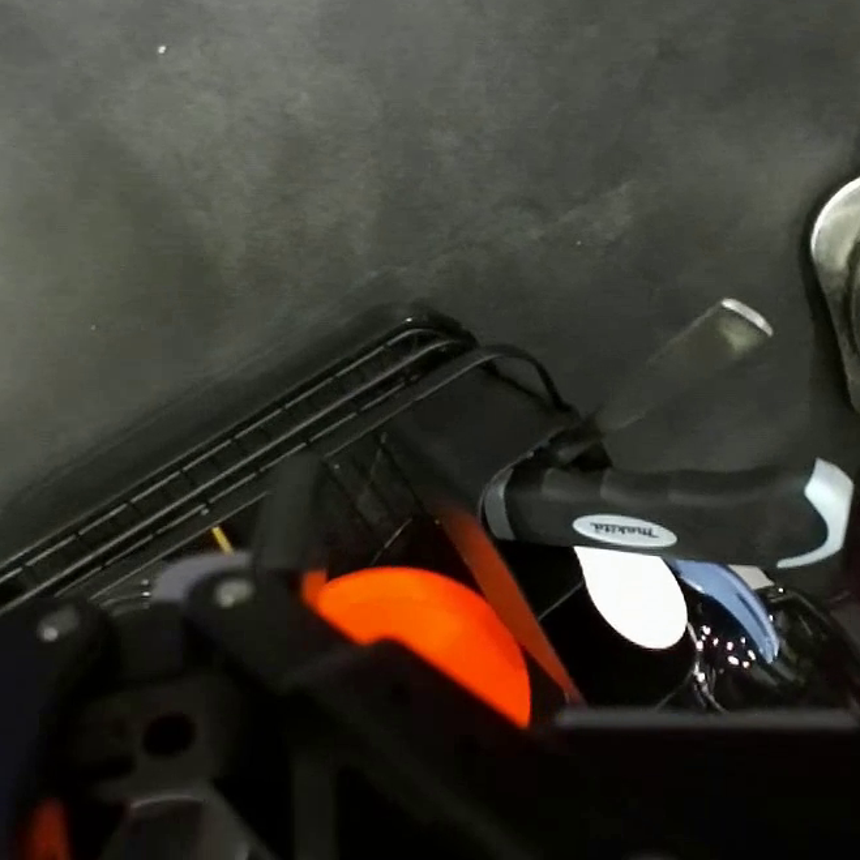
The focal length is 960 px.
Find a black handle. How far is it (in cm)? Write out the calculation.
Pixel: (693, 516)
Edge pixels: (484, 514), (820, 514)
Span in the image = 820 - 484 = 336 px
Physical span ≈ 11.4 cm
Depth = focal length * physical span / span in the image = 960 * 11.4 / 336 = 32.6 cm
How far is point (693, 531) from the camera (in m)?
0.34
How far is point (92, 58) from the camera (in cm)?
39.6
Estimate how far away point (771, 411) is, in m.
0.58
